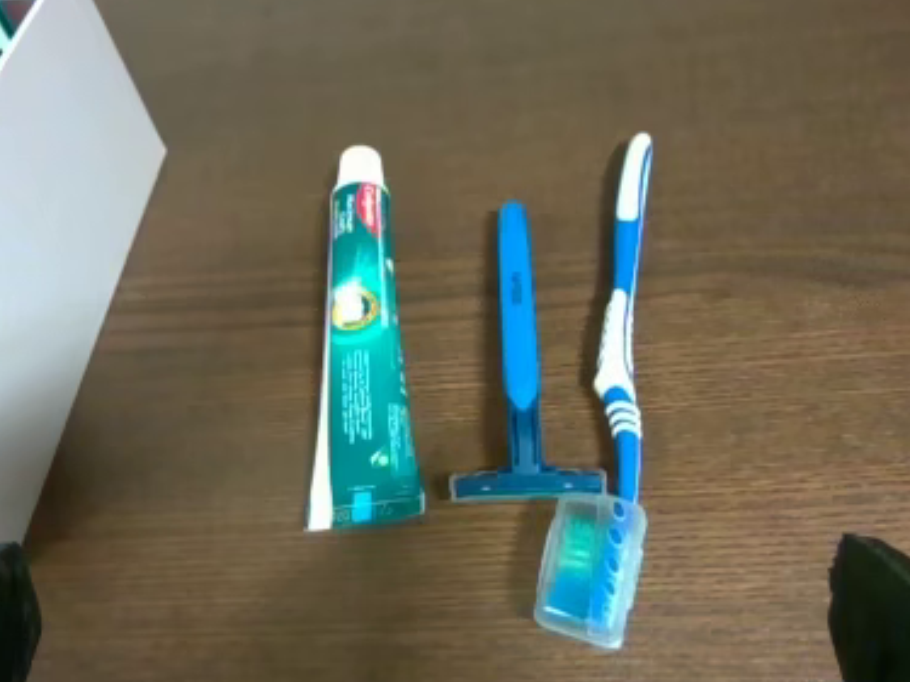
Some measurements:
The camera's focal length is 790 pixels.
the teal Colgate toothpaste tube at (367, 491) sideways correction (m; positive means right): -0.013
the blue razor at (530, 481) sideways correction (m; positive means right): 0.033
the blue handle at (513, 248) sideways correction (m; positive means right): 0.033
remaining stroke from the fingertips to the blue handle at (513, 248) (m): 0.182
end effector approach distance the blue razor at (530, 481) (m): 0.111
the teal Colgate toothpaste tube at (367, 491) ahead of fingertips along the gripper's axis (m): 0.108
